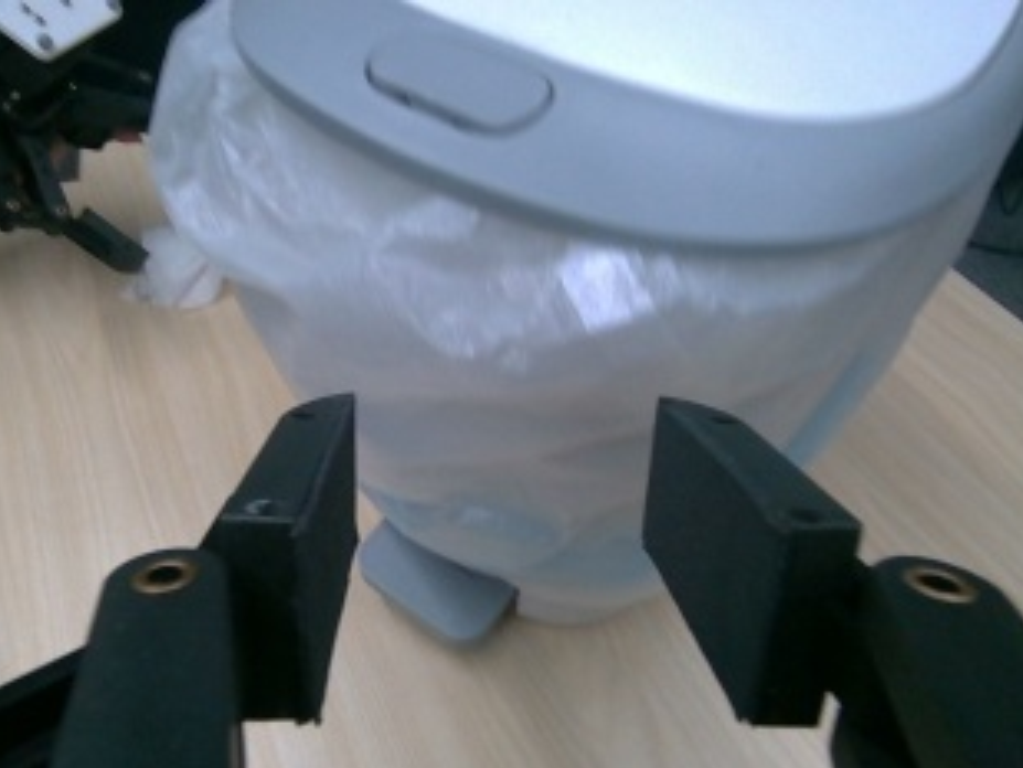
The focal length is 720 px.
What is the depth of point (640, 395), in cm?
15.0
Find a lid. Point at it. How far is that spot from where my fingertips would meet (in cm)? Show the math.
Where the fingertips would meet: pixel (489, 438), depth ~ 11.2 cm
Lid: pixel (733, 124), depth ~ 13.4 cm
Forward = object depth - fingertip depth = 13.4 - 11.2 = 2.2 cm
Right of the fingertips ~ 4.8 cm
Down from the fingertips ~ -5.8 cm
Straight-line distance = sqrt(forward**2 + right**2 + down**2) = sqrt(2.2**2 + 4.8**2 + (-5.8)**2) = 7.8 cm
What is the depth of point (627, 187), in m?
0.13
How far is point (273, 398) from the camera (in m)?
0.41
